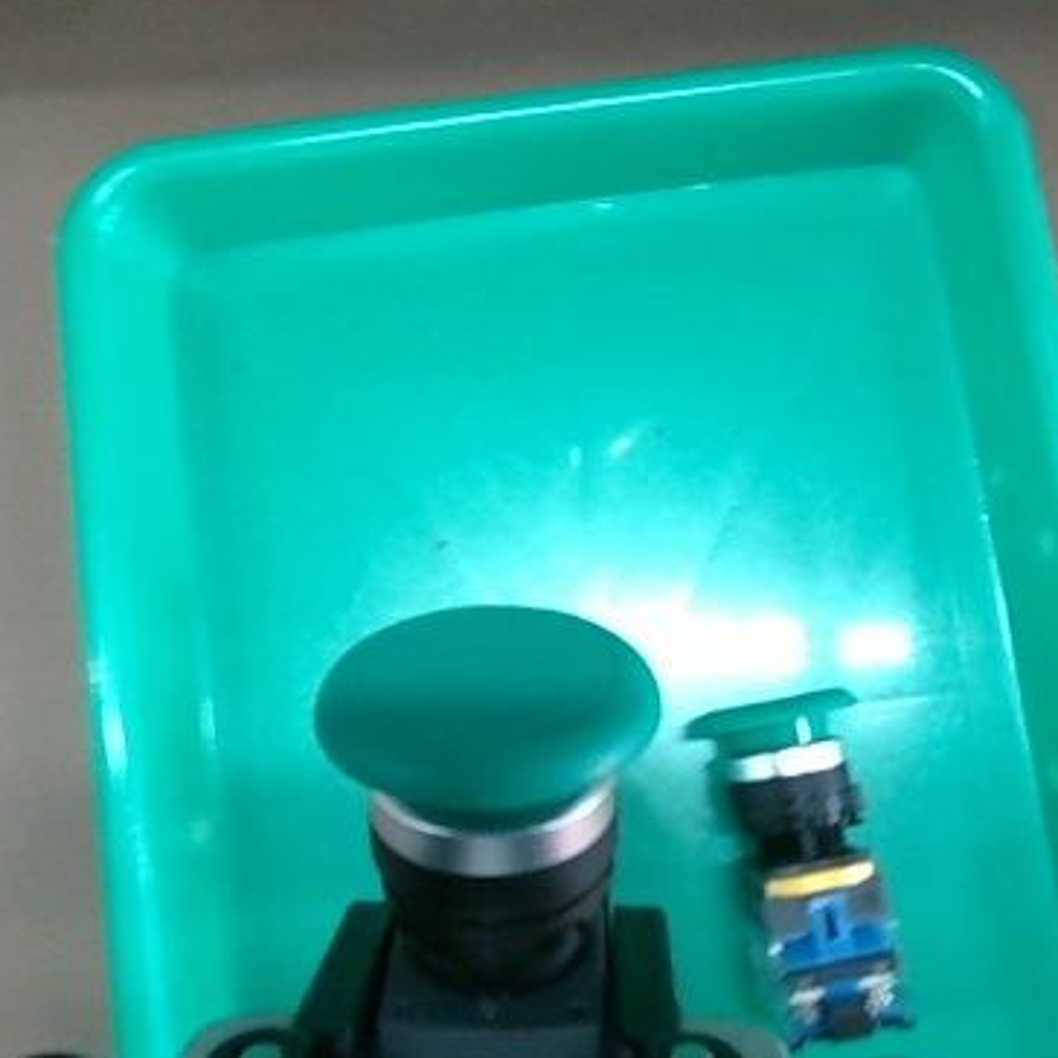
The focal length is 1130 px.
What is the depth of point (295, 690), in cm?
29.2
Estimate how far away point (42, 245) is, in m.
0.31
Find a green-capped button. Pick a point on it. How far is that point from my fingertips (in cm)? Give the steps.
Where the fingertips would meet: pixel (511, 977), depth ≈ 16.4 cm
Green-capped button: pixel (483, 716), depth ≈ 12.3 cm
Forward = object depth - fingertip depth = 12.3 - 16.4 = -4.1 cm
Right of the fingertips ≈ 0.0 cm
Down from the fingertips ≈ -4.4 cm
Straight-line distance = √(forward² + right² + down²) = √((-4.1)² + 0.0² + (-4.4)²) = 6.0 cm
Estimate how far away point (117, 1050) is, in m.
0.26
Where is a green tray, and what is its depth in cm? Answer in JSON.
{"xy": [690, 361], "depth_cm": 30.5}
